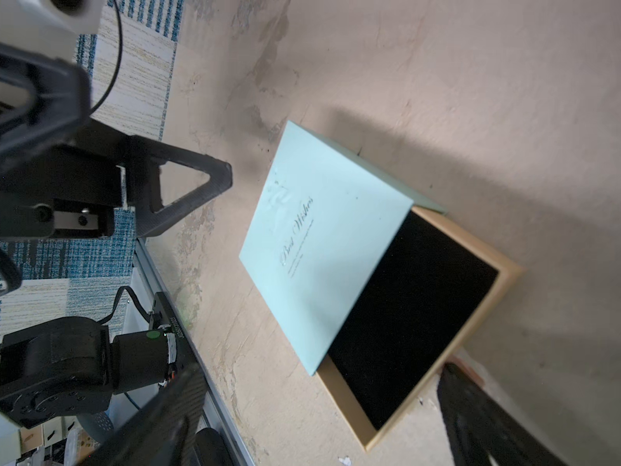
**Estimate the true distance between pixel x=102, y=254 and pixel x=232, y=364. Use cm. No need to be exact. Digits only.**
48

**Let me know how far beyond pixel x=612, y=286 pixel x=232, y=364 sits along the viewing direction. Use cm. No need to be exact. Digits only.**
18

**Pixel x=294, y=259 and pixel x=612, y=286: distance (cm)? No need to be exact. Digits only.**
13

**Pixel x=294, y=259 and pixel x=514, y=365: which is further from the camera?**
pixel x=294, y=259

